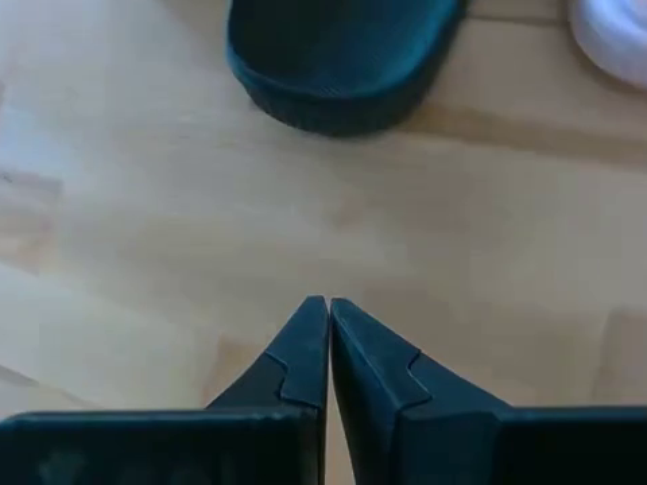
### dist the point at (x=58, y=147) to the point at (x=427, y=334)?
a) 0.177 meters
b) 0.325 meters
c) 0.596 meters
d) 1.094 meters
a)

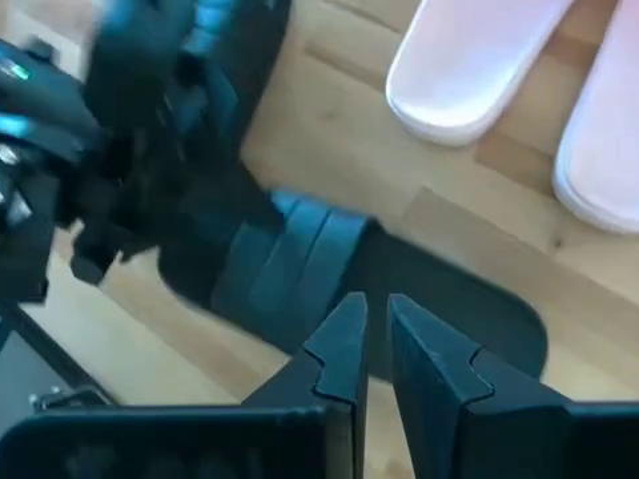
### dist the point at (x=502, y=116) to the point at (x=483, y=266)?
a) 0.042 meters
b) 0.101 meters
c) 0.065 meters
b)

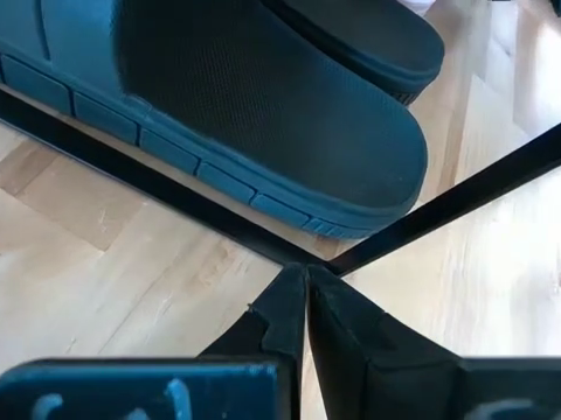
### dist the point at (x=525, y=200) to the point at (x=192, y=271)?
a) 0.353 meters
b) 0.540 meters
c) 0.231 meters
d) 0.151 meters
c)

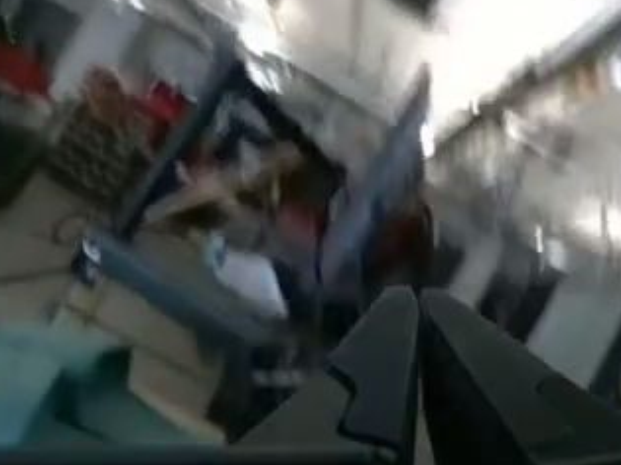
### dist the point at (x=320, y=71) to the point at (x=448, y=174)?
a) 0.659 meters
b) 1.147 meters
b)

